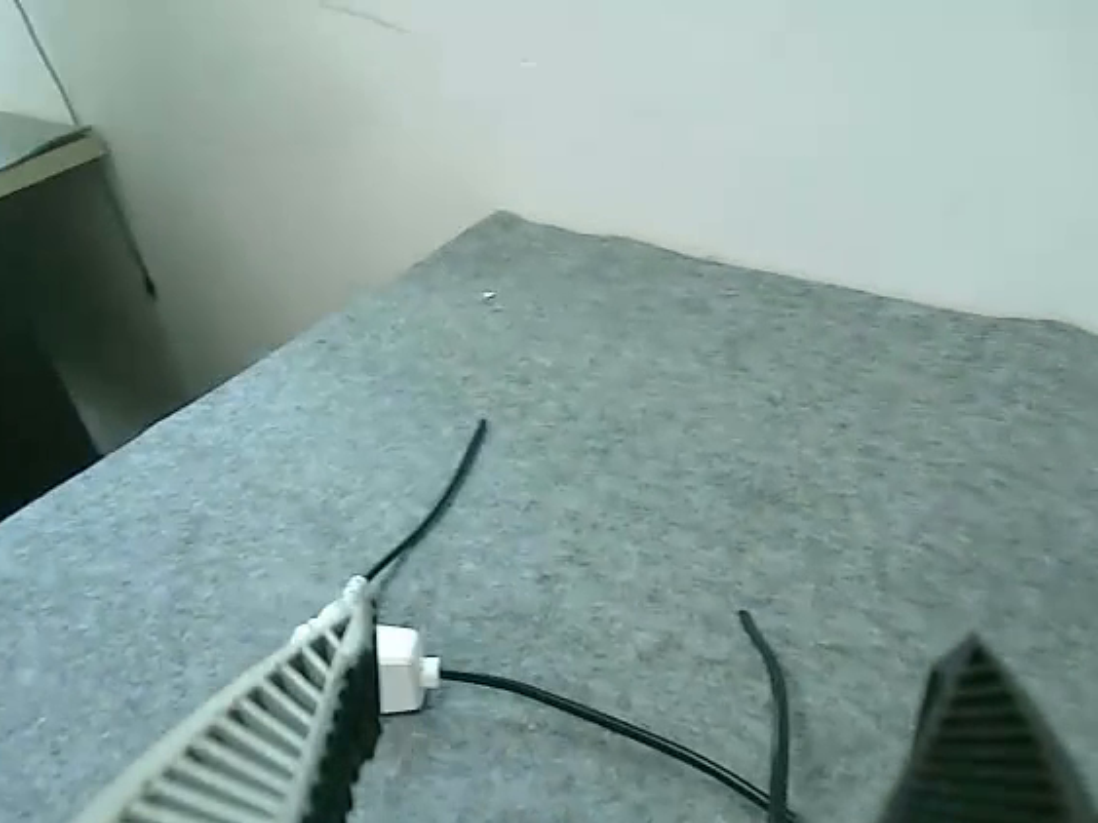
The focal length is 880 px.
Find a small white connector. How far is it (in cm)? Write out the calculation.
Pixel: (406, 673)
Opposite edges: (407, 628), (407, 710)
Apparent size = 710 - 628 = 82 px
Real size ≈ 2.9 cm
Depth = focal length · real size / apparent size = 880 · 2.9 / 82 = 31.1 cm
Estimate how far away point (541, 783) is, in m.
0.300
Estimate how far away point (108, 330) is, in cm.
129.2
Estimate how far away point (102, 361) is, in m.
1.381
